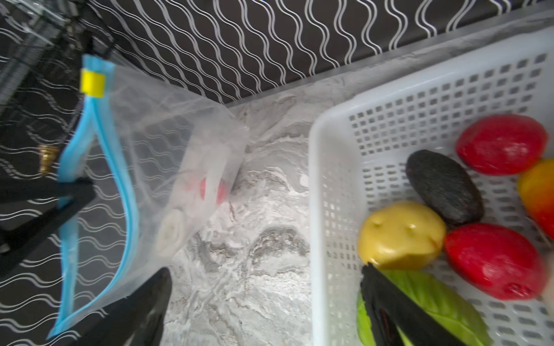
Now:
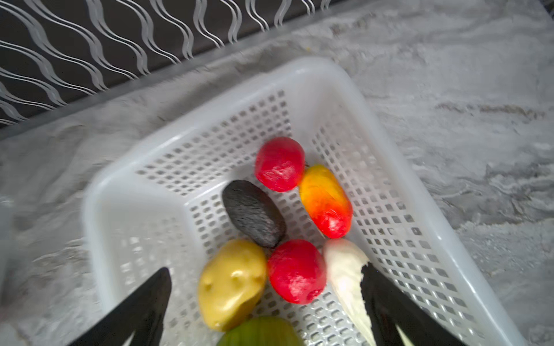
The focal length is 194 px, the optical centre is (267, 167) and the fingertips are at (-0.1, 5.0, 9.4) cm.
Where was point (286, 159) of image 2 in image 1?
[518, 137]
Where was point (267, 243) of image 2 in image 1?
[454, 215]
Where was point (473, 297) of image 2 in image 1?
out of view
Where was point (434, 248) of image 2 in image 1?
out of view
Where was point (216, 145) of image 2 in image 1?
[423, 109]
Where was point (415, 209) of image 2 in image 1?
out of view
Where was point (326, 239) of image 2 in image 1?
[548, 244]
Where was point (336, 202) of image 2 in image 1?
out of view
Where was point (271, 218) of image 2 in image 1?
[470, 192]
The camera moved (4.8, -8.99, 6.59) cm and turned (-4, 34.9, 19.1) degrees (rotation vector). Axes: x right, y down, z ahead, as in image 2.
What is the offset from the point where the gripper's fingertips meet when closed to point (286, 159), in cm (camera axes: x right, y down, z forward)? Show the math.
Same point in image 1: (518, 137)
Lens distortion: small
Corrected for the turn = (518, 137) rotated by (4, -34.9, -19.1) degrees = (316, 98)
Disparity in y = 98 − 159 = -61 px
Pixels from centre = 98 − 167 = -69 px
Depth = (focal length × move down − pixels from centre × move ahead) / disparity = (194 × (-8.99) − (-69) × 6.59) / (-61) = (-1744.06 − (-454.71)) / (-61) = -1289.35 / (-61) = 21.1 cm
Right of the camera = (x − centre x) × depth / focal length = (286 − 267) × 21.1 / 194 = 2.1 cm
Down from the camera = (y − centre y) × depth / focal length = (159 − 167) × 21.1 / 194 = -0.9 cm
Offset = (right, down, depth) − fingertips = (2.1, -0.9, 21.1) − (-0.1, 5.0, 9.4) = (2.2, -5.9, 11.7) cm
Between the fingers? no
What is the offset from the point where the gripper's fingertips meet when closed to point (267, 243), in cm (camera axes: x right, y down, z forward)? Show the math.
Same point in image 1: (454, 215)
Lens distortion: small
Corrected for the turn = (454, 215) rotated by (4, -34.9, -19.1) degrees = (300, 160)
Disparity in y = 160 − 243 = -83 px
Pixels from centre = 160 − 167 = -7 px
Depth = (focal length × move down − pixels from centre × move ahead) / disparity = (194 × (-8.99) − (-7) × 6.59) / (-83) = (-1744.06 − (-46.13)) / (-83) = -1697.93 / (-83) = 20.5 cm
Right of the camera ≈ 0.0 cm
Down from the camera ≈ 7.5 cm
Offset = (right, down, depth) − fingertips = (0.0, 7.5, 20.5) − (-0.1, 5.0, 9.4) = (0.1, 2.5, 11.1) cm
Between the fingers? no
